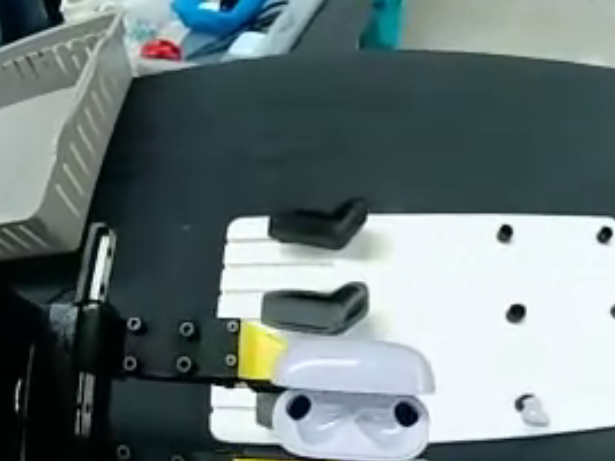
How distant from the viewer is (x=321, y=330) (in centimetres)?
28.5

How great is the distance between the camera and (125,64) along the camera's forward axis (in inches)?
18.15

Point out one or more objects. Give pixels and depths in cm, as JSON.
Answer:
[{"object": "open case", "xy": [348, 394], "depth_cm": 13.8}, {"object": "loose earbud", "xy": [529, 407], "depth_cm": 23.5}]

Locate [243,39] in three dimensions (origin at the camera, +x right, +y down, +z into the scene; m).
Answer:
(-0.096, -0.265, 0.630)

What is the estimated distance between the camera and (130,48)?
2.494 feet

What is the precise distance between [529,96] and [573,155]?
0.075 meters

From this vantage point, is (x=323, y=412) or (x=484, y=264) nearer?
(x=323, y=412)

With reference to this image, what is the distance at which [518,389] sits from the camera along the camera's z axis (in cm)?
26.8

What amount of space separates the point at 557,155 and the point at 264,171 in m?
0.244

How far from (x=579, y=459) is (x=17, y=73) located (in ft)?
2.165

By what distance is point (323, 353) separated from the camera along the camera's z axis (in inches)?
5.20

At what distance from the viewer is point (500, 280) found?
305 mm

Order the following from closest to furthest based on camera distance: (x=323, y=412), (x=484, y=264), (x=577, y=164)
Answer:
(x=323, y=412), (x=484, y=264), (x=577, y=164)

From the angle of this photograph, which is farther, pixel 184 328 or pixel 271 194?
pixel 271 194

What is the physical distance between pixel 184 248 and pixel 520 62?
357 mm

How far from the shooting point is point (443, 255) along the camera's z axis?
320 millimetres

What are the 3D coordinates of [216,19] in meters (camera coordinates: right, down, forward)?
(-0.143, -0.310, 0.651)

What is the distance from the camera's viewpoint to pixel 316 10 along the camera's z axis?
695mm
